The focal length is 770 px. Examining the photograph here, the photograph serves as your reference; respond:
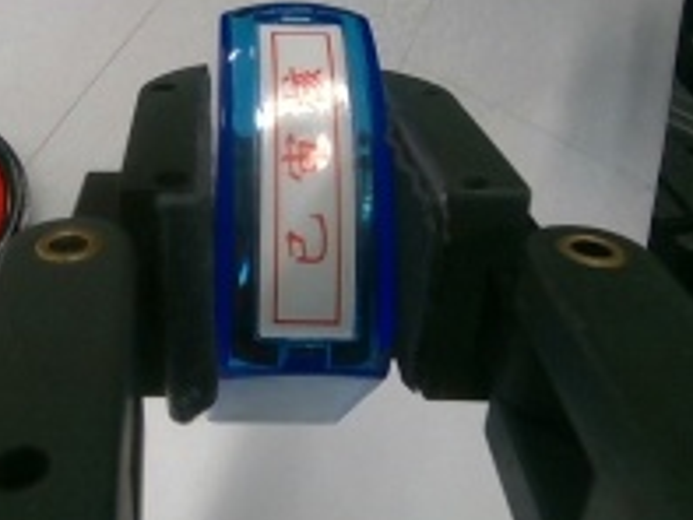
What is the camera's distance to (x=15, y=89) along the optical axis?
23.6 cm

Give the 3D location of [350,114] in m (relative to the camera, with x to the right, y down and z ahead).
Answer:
(0.000, -0.019, 0.101)

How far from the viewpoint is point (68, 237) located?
78 mm

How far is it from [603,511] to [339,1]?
0.269 m

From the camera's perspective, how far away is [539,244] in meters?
0.085

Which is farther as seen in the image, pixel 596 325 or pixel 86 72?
pixel 86 72

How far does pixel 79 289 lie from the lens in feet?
0.232

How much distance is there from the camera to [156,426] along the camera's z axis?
7.98 inches

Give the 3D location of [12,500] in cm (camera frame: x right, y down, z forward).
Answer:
(-2.2, 1.6, 4.9)

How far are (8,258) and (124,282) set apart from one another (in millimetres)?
13

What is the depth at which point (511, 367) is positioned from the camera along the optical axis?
0.088 meters

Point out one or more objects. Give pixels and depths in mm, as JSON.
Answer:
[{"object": "blue stamp", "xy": [300, 223], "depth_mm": 98}]

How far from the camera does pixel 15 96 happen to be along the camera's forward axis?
9.24 inches

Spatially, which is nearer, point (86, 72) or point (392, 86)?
point (392, 86)

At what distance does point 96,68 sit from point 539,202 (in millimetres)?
164

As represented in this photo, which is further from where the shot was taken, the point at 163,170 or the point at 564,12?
the point at 564,12

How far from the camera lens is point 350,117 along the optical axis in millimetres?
101
